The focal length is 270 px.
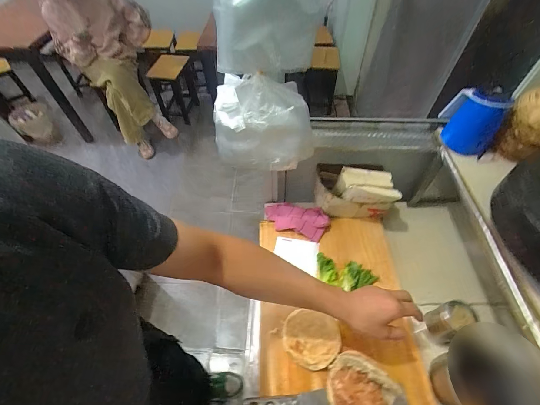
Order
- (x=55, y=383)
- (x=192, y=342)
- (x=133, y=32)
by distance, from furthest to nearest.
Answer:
(x=133, y=32)
(x=192, y=342)
(x=55, y=383)

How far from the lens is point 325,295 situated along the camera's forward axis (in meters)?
0.43

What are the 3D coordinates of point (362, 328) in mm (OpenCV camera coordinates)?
(150, 204, 436)

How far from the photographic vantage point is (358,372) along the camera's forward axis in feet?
1.75

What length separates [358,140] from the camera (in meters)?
0.65

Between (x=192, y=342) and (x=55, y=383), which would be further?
(x=192, y=342)

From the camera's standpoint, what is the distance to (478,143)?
583 mm

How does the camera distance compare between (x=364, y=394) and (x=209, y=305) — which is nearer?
(x=364, y=394)

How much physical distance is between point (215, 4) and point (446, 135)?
0.55m

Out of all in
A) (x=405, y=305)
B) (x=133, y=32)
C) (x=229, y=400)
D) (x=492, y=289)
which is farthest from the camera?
(x=133, y=32)

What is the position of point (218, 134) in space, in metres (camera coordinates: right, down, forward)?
(-0.107, -0.141, 0.555)

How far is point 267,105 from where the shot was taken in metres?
0.49

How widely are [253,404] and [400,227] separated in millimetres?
556

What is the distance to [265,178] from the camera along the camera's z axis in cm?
178.2

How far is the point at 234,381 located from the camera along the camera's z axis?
116.1 cm

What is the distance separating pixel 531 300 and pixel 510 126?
33.5 centimetres

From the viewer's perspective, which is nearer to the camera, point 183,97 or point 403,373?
point 403,373

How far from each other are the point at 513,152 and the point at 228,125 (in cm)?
58.4

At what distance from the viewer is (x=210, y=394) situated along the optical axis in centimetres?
114.3

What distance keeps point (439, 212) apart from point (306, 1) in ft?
2.19

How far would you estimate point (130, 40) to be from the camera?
2.25m

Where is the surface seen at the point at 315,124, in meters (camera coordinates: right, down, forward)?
(0.114, -0.196, 0.676)

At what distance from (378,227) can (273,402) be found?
1.562 ft
